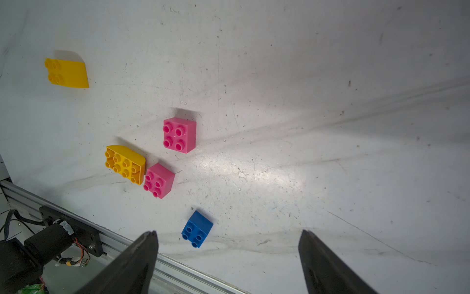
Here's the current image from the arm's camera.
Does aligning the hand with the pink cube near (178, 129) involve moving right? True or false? False.
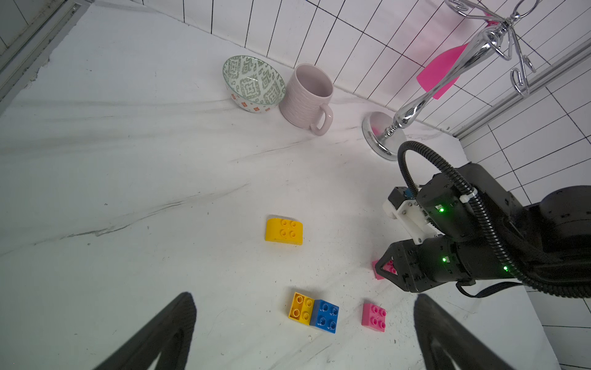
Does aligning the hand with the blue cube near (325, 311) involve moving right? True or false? True.
